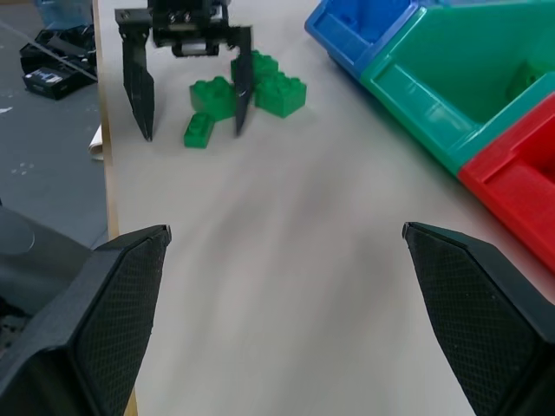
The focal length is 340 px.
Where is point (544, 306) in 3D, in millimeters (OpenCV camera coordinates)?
(48, 18, 60)

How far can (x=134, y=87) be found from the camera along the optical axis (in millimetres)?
239

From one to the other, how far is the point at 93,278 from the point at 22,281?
341 millimetres

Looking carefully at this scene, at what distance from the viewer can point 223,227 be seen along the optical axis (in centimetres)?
19.6

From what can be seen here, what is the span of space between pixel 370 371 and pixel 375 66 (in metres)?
0.21

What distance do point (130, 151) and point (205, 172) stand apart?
0.06m

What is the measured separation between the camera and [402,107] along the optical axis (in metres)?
0.23

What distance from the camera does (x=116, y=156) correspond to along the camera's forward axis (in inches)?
9.27

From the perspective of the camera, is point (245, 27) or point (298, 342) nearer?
point (298, 342)

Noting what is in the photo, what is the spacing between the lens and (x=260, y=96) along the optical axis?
0.911 feet

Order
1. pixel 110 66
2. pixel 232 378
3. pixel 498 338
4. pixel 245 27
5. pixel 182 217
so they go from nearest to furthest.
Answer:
pixel 498 338, pixel 232 378, pixel 182 217, pixel 245 27, pixel 110 66

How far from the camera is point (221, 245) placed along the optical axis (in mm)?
186

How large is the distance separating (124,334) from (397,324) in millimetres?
125

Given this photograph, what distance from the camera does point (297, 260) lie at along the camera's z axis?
0.592 feet

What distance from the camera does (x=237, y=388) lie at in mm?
136

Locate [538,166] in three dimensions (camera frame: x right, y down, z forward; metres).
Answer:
(0.143, -0.021, 0.182)

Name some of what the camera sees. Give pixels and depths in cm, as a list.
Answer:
- green blocks [277, 91]: 27.0 cm

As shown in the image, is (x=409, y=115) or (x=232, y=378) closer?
(x=232, y=378)
